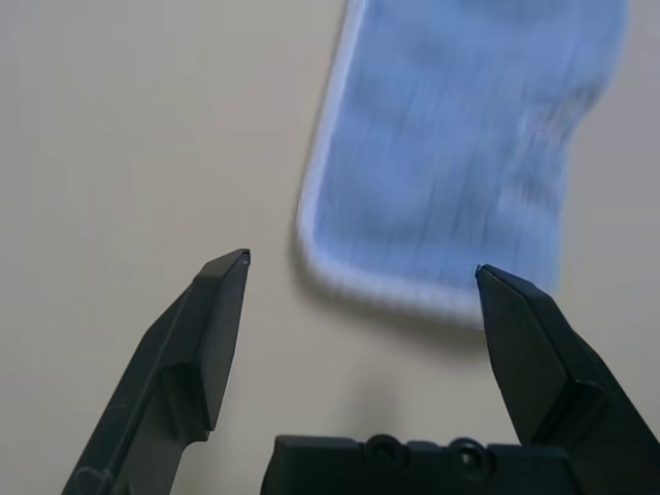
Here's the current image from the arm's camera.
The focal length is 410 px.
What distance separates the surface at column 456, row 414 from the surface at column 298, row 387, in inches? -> approximately 2.8 in
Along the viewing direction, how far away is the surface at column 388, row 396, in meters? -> approximately 0.181 m
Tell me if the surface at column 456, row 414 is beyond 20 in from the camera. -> no
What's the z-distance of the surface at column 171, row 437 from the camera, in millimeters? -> approximately 80 mm
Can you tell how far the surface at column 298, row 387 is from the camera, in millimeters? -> approximately 185 mm
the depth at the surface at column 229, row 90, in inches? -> approximately 7.2 in
